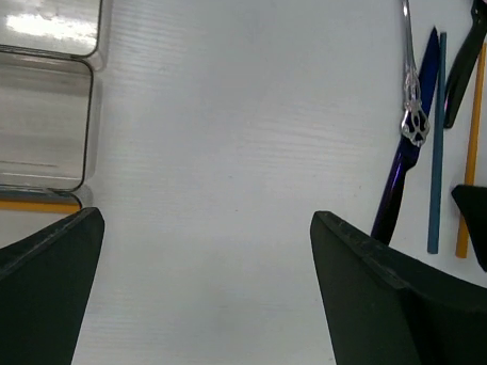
### If this picture were rotated 180 degrees, would the black knife near (483, 14) end up to the left or right of the blue knife near (407, 156)?
left

### If you subtract the horizontal image position of the black knife near (483, 14) from that of the blue knife near (407, 156), measured from the left edge, is the result positive?
no

### If the picture were mirrored top-to-bottom, would the black knife near (483, 14) then sit nearer the bottom edge than the blue knife near (407, 156)?
yes

